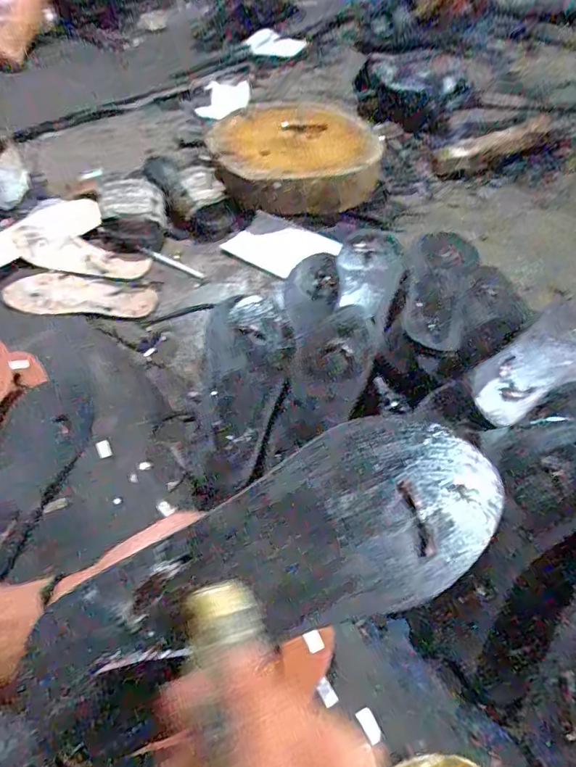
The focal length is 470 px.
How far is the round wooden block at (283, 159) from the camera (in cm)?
94.1
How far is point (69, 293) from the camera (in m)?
0.762
